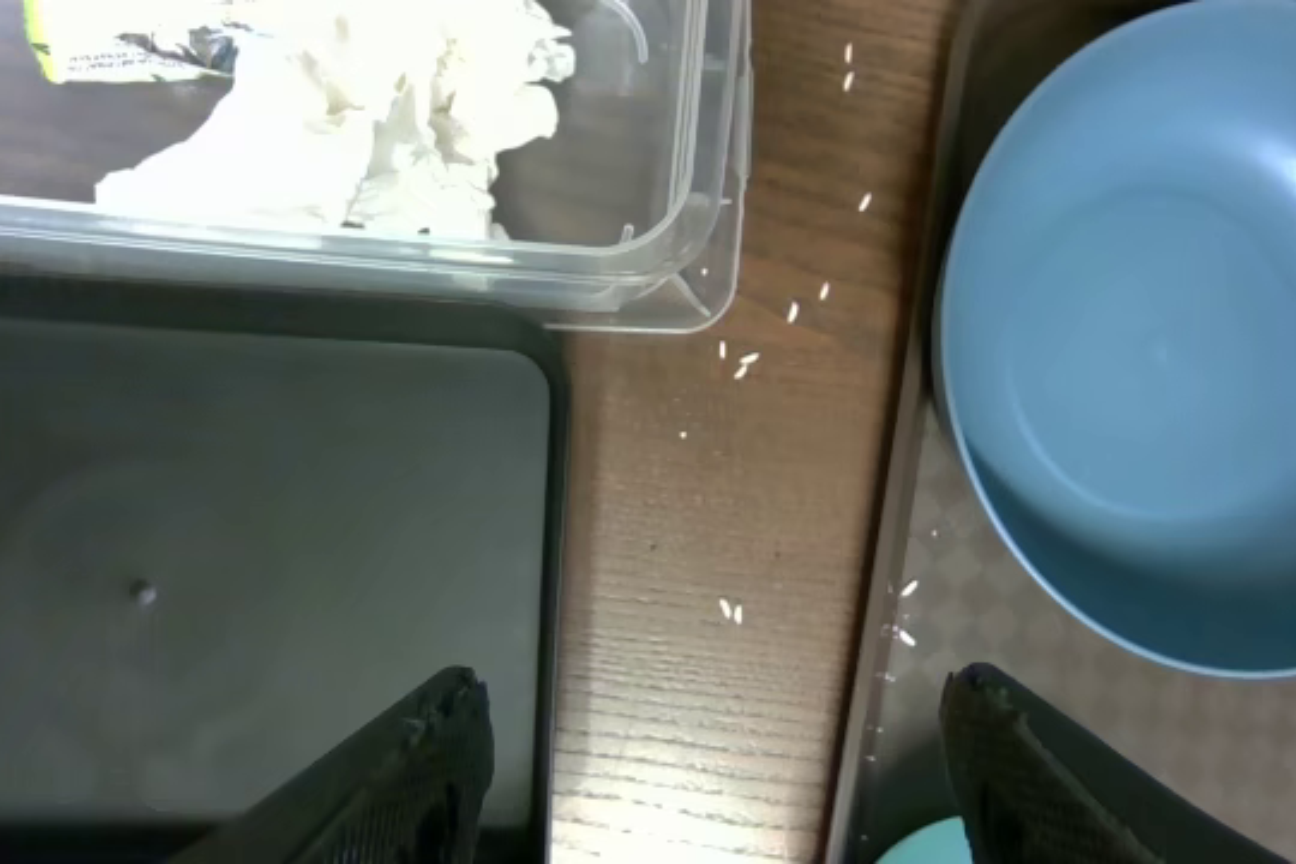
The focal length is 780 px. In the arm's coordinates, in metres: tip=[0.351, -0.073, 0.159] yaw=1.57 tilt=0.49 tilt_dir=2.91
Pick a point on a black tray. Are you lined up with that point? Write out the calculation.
Black tray: pixel (265, 464)
Where the gripper would land: (646, 542)
Offset right in the picture ≈ -0.120 m
Offset up in the picture ≈ 0.025 m
Picture right, in the arm's axes = (cos(yaw), sin(yaw)) = (cos(1.57), sin(1.57)) = (0.001, 1.000)
Picture up, in the arm's axes = (-sin(yaw), cos(yaw)) = (-1.000, 0.001)
Move = offset right · picture right + offset up · picture up = -0.120 · (0.001, 1.000) + 0.025 · (-1.000, 0.001) = (-0.025, -0.120) m
Target = tip + move = (0.351, -0.073) + (-0.025, -0.120) = (0.326, -0.193) m
Length of the move = √((-0.025)² + (-0.120)²) = 0.123 m
Lined up (within 0.02 m)? 0.123 ≥ 0.02, so no
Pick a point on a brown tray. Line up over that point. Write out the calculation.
Brown tray: pixel (1258, 745)
Where the gripper would land: (646, 542)
Offset right in the picture ≈ 0.222 m
Offset up in the picture ≈ -0.075 m
Picture right, in the arm's axes = (cos(yaw), sin(yaw)) = (cos(1.57), sin(1.57)) = (0.001, 1.000)
Picture up, in the arm's axes = (-sin(yaw), cos(yaw)) = (-1.000, 0.001)
Move = offset right · picture right + offset up · picture up = 0.222 · (0.001, 1.000) + (-0.075) · (-1.000, 0.001) = (0.075, 0.222) m
Target = tip + move = (0.351, -0.073) + (0.075, 0.222) = (0.426, 0.149) m
Length of the move = √(0.075² + 0.222²) = 0.234 m
Lined up already (within 0.02 m)? 0.234 ≥ 0.02, so no
